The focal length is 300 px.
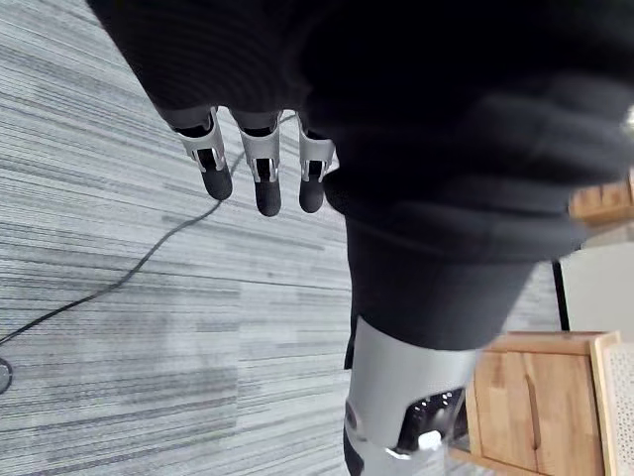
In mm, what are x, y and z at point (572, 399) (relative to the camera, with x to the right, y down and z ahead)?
(692, 423, 832)

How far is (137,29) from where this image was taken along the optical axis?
63 millimetres

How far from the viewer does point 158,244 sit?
549 millimetres

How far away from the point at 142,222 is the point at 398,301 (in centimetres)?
58.0

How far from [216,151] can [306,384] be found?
2.200 ft

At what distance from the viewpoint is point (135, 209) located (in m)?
0.533

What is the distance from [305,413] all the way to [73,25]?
886mm

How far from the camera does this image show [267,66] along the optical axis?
70mm

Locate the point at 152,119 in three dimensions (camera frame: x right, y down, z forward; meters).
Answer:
(-0.327, -0.242, 0.569)

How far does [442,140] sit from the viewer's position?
0.191 ft

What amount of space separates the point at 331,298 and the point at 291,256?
0.524 feet

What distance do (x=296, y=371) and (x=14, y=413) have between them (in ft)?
1.542

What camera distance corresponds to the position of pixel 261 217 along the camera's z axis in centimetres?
68.8

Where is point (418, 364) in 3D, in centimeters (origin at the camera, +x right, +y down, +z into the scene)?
(2.5, 3.1, 8.0)

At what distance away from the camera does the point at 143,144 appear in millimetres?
553

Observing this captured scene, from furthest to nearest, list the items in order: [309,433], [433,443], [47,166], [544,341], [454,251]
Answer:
[544,341]
[309,433]
[47,166]
[433,443]
[454,251]

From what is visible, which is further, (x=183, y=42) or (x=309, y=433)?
(x=309, y=433)

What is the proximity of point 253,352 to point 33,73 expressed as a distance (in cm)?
61.6

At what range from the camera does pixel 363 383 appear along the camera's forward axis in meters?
0.096

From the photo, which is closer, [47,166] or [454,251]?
[454,251]

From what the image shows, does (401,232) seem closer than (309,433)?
Yes

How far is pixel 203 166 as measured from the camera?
154 mm

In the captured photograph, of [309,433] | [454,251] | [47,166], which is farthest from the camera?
[309,433]
